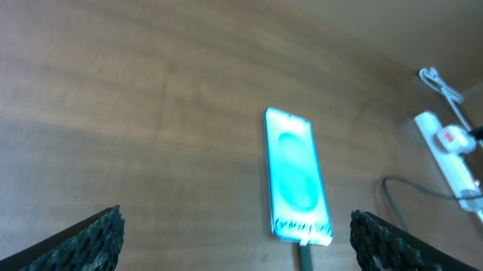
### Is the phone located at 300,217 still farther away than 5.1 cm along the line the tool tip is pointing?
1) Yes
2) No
1

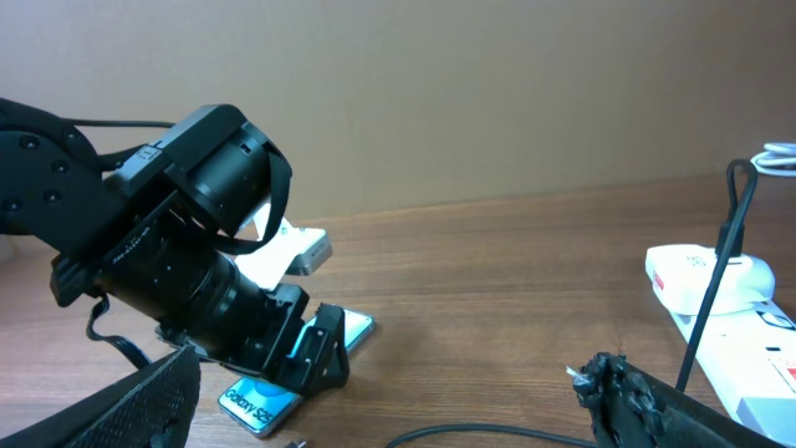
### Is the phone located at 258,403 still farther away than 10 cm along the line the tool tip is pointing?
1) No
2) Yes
2

